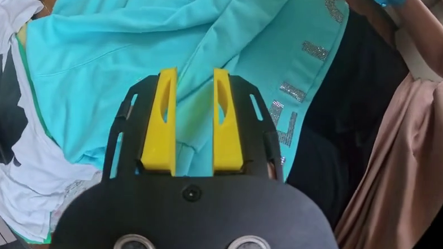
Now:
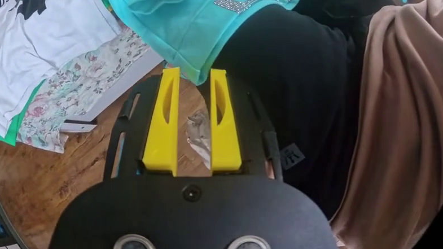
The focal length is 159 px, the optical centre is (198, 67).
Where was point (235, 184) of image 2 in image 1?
on the gripper
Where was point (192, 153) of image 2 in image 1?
hidden
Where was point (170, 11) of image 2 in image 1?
hidden
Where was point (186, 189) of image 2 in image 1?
on the gripper
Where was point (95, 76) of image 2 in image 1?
hidden
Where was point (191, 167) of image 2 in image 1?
hidden
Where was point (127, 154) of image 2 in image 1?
on the gripper
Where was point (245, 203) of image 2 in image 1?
on the gripper
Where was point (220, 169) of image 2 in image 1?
on the gripper
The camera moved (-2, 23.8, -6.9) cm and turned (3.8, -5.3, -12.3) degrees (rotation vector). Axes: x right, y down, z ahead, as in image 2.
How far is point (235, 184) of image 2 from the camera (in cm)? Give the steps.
Same point in image 1: it moves with the camera, so can't triangulate
Depth ≈ 4.7 cm
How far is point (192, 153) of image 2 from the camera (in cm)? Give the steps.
Same point in image 1: hidden, so can't triangulate
Depth ≈ 73.1 cm
